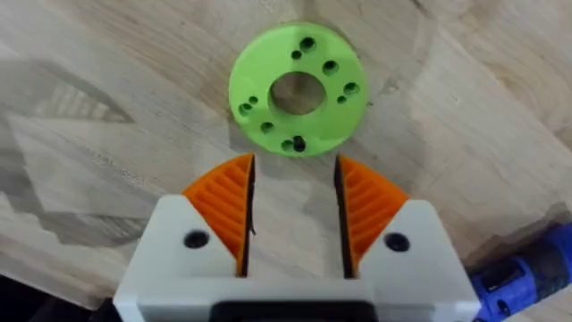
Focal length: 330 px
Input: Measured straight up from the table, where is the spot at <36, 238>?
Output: 0.0 inches
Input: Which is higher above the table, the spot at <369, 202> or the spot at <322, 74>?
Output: the spot at <369, 202>
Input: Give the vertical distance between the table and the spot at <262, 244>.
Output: 0.0 inches
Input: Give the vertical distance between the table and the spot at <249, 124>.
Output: 0.7 inches
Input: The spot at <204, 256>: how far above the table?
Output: 6.4 inches
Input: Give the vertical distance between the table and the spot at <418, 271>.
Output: 6.5 inches
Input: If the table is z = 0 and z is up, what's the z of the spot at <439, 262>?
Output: 6.4 inches
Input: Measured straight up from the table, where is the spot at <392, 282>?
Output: 6.7 inches
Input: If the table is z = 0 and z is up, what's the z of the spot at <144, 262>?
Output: 6.5 inches
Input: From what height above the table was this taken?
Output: 8.8 inches
